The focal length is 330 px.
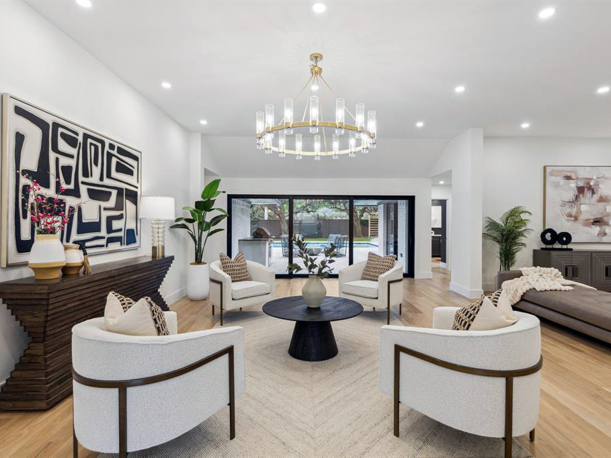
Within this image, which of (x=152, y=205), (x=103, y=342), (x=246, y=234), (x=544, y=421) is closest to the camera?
(x=103, y=342)

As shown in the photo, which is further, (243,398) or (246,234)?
(246,234)

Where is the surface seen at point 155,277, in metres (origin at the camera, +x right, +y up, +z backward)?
(-1.69, -0.54, -3.75)

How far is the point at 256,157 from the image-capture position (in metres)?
6.75

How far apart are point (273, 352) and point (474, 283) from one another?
12.9ft

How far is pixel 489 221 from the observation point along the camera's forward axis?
6.00m

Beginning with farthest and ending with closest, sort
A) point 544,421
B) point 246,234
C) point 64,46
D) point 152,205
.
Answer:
point 246,234, point 152,205, point 64,46, point 544,421

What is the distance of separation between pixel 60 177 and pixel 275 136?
4018 millimetres

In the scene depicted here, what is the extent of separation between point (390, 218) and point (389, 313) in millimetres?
3910

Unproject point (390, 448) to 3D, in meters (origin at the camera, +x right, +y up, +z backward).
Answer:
(0.48, -1.23, -1.81)

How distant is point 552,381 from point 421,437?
1.49 meters

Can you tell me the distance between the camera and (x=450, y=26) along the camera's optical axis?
267cm

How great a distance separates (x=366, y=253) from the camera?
7.64m

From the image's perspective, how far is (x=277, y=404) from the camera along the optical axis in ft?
7.54

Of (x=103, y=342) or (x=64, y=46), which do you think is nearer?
(x=103, y=342)

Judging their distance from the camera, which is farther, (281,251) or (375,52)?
(281,251)

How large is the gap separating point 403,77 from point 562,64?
158 centimetres

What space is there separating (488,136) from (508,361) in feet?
18.6

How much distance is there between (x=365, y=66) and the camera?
3.36 metres

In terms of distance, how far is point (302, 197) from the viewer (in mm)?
7556

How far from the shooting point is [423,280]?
7.35 meters

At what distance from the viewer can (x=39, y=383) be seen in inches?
89.6

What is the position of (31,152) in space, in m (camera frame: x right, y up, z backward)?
(-2.08, 0.58, -2.55)
